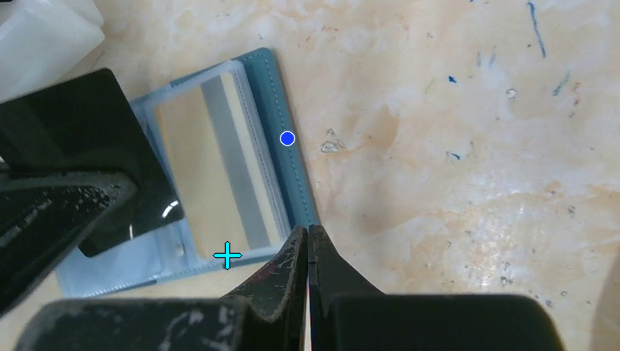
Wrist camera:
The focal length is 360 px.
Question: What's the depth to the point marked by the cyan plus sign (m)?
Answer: 0.184

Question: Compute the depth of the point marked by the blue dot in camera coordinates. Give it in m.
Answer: 0.177

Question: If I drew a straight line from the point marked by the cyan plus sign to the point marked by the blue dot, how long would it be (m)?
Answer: 0.068

